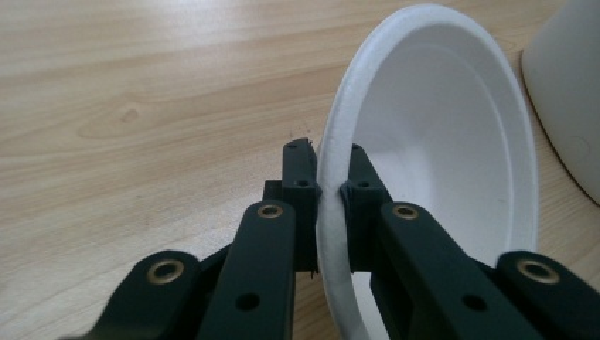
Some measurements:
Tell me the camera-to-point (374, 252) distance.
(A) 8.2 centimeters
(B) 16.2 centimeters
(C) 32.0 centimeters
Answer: A
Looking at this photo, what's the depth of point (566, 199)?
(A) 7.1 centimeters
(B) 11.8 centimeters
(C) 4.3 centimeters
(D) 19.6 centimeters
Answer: D
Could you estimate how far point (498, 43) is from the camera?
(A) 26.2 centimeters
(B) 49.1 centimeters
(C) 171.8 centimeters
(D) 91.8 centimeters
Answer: A
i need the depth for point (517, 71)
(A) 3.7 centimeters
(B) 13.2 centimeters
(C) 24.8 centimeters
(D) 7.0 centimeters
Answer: C
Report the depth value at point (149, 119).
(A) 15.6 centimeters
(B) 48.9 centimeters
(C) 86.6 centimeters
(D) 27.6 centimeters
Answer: A
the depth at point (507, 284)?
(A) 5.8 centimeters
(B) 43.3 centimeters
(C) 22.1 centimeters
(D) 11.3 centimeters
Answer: A
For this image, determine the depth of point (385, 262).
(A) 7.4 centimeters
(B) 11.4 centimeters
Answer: A
